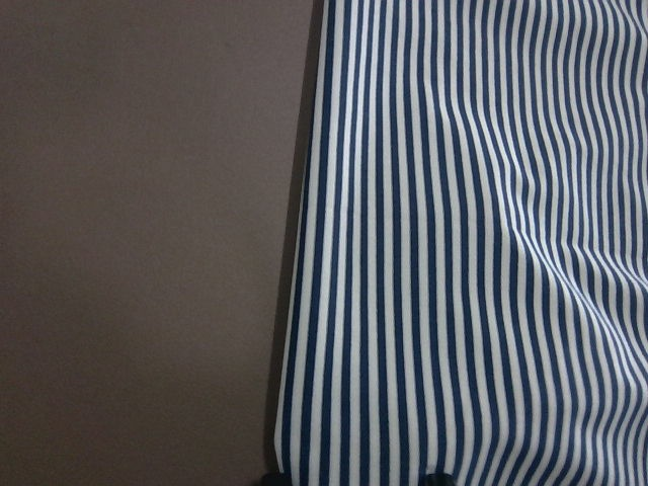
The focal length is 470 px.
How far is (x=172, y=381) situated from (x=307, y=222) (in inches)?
2.75

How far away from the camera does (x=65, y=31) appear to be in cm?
16.0

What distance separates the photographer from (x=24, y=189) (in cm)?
14.8

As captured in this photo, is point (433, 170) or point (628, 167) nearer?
point (433, 170)

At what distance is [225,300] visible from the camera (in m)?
0.159

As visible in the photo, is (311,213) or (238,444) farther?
(311,213)

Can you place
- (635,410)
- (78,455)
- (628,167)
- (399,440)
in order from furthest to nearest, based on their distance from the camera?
(628,167) > (635,410) > (399,440) > (78,455)

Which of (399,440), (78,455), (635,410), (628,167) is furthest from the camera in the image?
(628,167)

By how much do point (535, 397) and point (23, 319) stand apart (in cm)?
17.4

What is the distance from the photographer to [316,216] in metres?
0.172

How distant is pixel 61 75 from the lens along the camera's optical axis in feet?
0.516

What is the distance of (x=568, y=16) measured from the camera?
0.729 ft

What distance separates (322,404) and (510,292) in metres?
0.085

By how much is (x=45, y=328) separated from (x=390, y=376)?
0.366 feet

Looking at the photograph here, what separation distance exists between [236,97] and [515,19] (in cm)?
13.8

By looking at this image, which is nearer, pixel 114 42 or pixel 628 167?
pixel 114 42

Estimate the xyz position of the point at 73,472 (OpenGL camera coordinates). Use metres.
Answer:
(-0.074, -0.067, -0.138)

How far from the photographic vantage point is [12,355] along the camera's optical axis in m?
0.139

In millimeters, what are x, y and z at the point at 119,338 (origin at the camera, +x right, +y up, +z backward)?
(-64, -29, -147)

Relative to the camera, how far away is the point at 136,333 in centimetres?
14.9

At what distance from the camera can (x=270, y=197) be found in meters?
0.170

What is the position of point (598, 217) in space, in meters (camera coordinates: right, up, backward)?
(0.122, 0.013, -0.210)
